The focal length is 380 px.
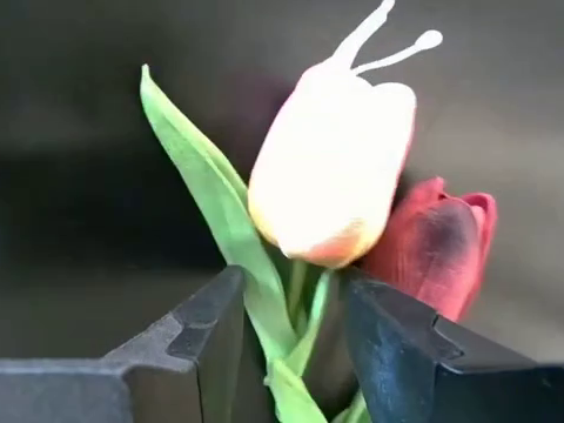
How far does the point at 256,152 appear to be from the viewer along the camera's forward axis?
0.105m

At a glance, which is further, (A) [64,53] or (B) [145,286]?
(B) [145,286]

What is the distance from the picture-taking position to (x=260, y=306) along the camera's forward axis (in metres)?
0.104

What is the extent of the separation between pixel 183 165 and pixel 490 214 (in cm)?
8.2

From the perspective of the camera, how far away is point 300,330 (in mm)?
108

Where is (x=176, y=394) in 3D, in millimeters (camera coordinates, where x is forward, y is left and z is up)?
(46, 13, -23)

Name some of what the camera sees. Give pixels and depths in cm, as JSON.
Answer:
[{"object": "leaf", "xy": [280, 317], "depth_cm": 10.4}]

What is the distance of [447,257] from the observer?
0.316ft

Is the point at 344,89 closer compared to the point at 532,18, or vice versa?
the point at 344,89

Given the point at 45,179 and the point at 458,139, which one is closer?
the point at 45,179

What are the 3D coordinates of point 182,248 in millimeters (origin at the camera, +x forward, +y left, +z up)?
(107, 29, -11)

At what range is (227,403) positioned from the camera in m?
0.082

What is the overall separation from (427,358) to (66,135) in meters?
0.090

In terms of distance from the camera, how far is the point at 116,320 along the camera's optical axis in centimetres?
10.9

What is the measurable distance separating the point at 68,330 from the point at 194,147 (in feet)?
0.213

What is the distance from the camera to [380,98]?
8.3cm

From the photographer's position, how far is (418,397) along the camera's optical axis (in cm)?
6.5

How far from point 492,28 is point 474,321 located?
0.113m
